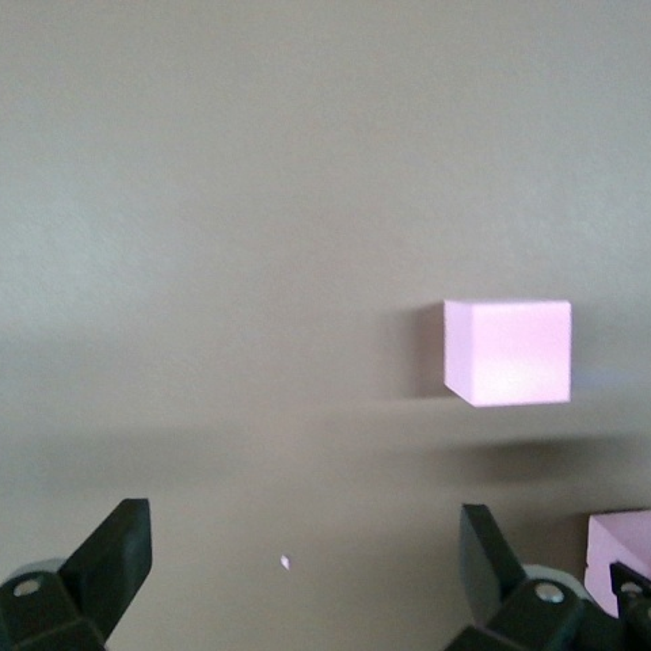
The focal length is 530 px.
Poking the matte pink foam cube seen at column 507, row 349 so it drifts away from the end pink block seen at column 650, row 541: left or right side, as the camera sees it?
(A) right
(B) left
A
Which appears later when sweeping across the photo from right to left, the end pink block seen at column 650, row 541 or the matte pink foam cube seen at column 507, row 349?
(A) the end pink block
(B) the matte pink foam cube
B
